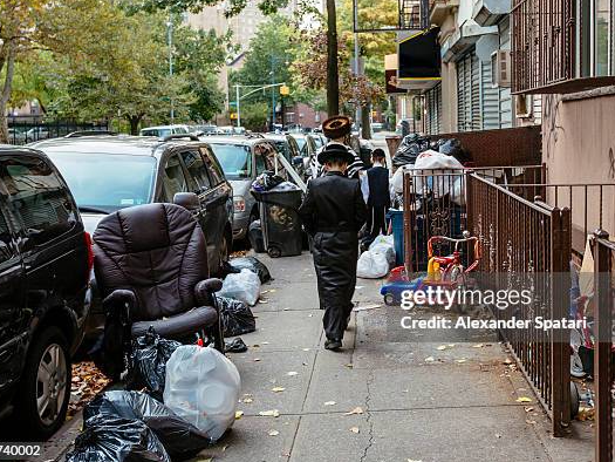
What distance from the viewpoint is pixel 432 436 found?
5.58 meters

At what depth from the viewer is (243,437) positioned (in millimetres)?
5777

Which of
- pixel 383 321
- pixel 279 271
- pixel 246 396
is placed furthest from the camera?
pixel 279 271

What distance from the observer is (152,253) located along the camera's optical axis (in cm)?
747

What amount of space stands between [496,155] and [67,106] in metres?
35.4

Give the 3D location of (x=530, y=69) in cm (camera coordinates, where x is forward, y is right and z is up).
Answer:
(1092, 259, 188)

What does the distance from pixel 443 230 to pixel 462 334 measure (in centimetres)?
237

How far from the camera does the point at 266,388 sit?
271 inches

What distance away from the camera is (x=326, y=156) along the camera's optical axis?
8.08 m

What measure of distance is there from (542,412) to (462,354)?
1.65 metres

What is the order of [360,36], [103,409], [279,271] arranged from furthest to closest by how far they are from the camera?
[360,36], [279,271], [103,409]

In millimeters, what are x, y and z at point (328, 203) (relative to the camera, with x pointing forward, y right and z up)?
(7927, 178, 232)

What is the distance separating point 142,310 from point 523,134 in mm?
8233

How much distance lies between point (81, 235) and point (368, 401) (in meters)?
2.42

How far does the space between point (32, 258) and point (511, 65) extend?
8.68m

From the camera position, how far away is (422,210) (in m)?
10.5

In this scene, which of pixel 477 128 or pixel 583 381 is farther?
pixel 477 128

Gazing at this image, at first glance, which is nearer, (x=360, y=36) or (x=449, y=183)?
(x=449, y=183)

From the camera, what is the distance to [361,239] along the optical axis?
13.4m

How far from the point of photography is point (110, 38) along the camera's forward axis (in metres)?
31.3

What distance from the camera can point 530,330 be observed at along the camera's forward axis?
6.21 m

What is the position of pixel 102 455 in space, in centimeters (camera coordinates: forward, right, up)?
(480, -104, -114)

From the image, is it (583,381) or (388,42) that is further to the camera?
(388,42)
